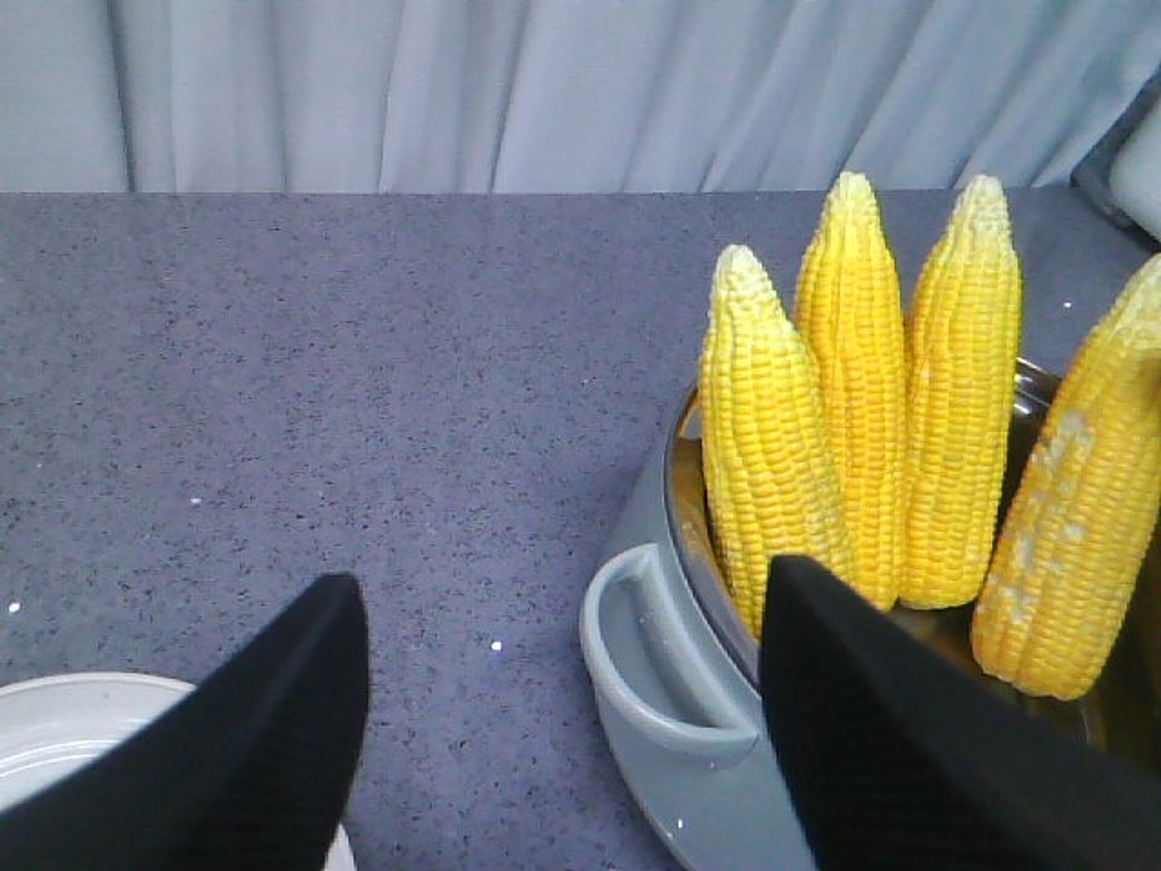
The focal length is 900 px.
1. Using the corn as the anchor, say whether the white plate @ 62,721 is right or left of it in the image.
Left
2. In the image, to move the white plate @ 62,721 to the corn, is the direction down or up?
Up
